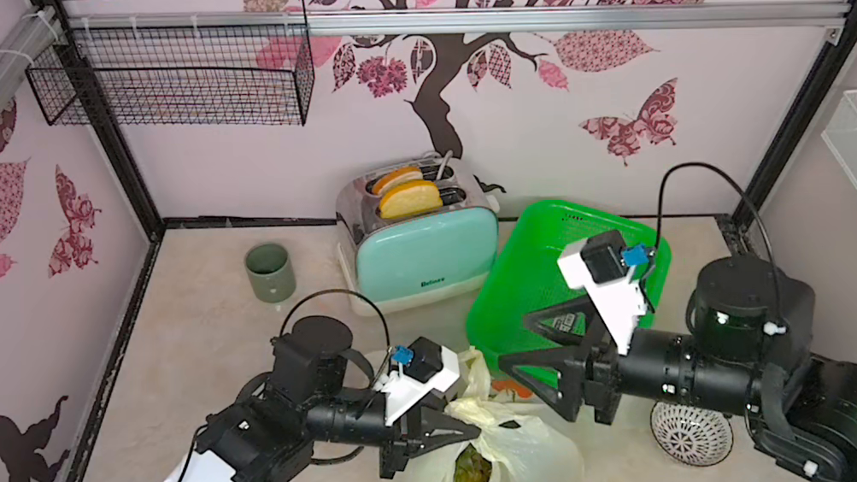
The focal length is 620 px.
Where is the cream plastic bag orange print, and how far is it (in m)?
(536, 468), 0.655 m
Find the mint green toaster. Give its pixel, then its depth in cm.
(389, 264), 97.7 cm
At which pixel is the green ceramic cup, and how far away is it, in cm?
(269, 268), 106.3 cm
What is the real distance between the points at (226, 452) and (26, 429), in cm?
54.0
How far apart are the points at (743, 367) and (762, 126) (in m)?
0.862
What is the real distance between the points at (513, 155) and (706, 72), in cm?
35.0
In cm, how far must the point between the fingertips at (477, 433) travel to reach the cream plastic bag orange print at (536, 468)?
7.2
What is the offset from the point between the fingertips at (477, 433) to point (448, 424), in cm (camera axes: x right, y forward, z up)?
-3.2, -2.8, 1.7
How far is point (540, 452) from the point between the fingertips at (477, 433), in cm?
6.9
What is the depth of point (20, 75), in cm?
81.7
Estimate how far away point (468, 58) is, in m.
1.024
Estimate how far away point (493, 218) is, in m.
1.024
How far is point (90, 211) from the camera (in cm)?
106.1
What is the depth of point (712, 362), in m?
0.466
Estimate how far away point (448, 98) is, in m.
1.078
